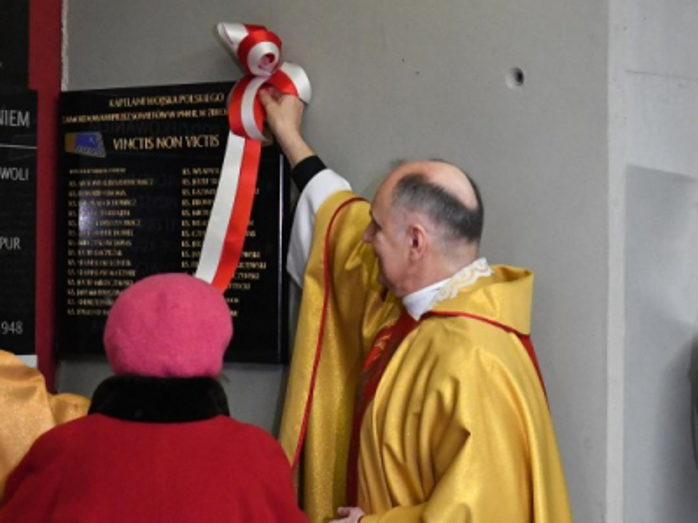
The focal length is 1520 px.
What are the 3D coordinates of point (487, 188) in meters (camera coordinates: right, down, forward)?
(0.33, -0.17, 3.61)

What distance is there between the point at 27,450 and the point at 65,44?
1634 millimetres

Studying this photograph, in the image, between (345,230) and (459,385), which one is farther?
(345,230)

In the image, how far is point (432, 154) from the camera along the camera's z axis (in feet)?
12.2

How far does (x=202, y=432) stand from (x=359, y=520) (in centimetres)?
47

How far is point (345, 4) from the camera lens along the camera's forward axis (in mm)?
3880

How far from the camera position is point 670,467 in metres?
3.57

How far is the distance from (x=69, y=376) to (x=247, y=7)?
1177 millimetres

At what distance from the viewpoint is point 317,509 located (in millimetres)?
3605

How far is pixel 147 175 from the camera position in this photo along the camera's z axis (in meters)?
4.19

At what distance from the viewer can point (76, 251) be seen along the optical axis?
432 centimetres

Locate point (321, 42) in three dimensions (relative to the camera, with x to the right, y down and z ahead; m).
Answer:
(-0.07, -0.56, 3.92)

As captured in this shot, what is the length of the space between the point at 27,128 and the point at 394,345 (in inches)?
58.4

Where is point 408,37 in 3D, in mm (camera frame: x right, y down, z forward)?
(147, -552, 3753)

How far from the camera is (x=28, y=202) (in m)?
4.26

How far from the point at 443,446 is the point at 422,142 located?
3.06ft

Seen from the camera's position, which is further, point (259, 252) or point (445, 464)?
point (259, 252)

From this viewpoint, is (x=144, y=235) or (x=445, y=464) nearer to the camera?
(x=445, y=464)

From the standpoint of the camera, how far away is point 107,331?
298 centimetres

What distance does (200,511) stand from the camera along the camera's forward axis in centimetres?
283

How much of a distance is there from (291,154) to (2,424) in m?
1.09
